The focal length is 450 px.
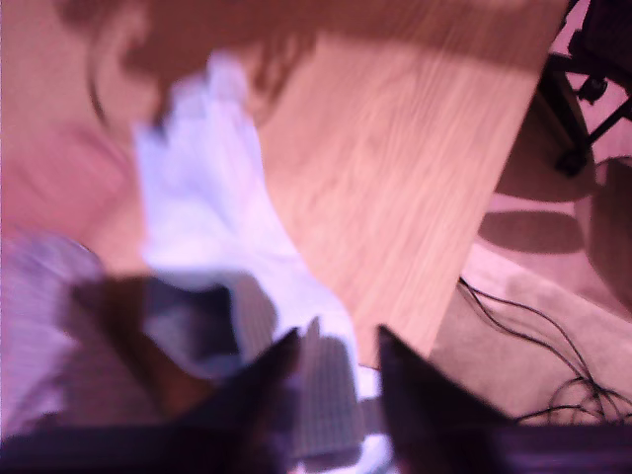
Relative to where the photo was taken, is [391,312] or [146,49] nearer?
[391,312]

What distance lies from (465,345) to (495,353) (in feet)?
0.239

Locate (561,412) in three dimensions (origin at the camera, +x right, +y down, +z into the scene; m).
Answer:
(0.544, 0.388, 1.025)

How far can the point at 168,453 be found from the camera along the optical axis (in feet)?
0.179

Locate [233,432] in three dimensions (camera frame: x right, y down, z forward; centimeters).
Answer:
(-1.5, 3.2, 7.6)

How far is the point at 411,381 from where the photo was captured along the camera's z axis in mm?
95

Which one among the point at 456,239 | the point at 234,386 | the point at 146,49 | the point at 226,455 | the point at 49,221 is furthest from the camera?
the point at 146,49

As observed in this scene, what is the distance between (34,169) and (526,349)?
109.1cm

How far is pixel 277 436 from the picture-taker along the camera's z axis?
10.0cm

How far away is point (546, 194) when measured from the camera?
1298mm

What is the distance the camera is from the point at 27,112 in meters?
0.303

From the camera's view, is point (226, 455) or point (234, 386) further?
point (234, 386)

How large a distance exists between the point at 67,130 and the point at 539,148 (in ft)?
4.502

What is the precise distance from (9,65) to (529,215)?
123.7 cm

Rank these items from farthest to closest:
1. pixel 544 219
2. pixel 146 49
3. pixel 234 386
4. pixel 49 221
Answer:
1. pixel 544 219
2. pixel 146 49
3. pixel 49 221
4. pixel 234 386

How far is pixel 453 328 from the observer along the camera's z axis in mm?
1087

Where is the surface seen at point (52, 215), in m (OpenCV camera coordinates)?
(-0.164, -0.016, 0.272)

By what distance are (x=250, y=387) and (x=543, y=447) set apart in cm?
5.9

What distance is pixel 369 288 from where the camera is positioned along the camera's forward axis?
27.8cm

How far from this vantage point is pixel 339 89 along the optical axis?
34.6cm

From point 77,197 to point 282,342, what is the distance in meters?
0.222

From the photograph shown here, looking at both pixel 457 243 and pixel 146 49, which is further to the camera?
pixel 146 49

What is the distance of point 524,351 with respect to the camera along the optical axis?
42.59 inches
